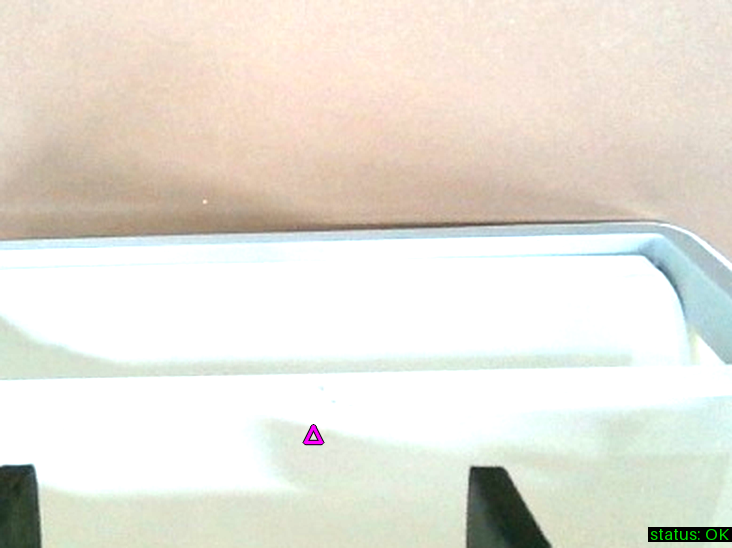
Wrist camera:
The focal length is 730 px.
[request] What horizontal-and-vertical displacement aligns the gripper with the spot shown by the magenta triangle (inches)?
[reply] 0.6 inches right and 0.2 inches up
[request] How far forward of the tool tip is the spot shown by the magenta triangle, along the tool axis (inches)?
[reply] 1.2 inches
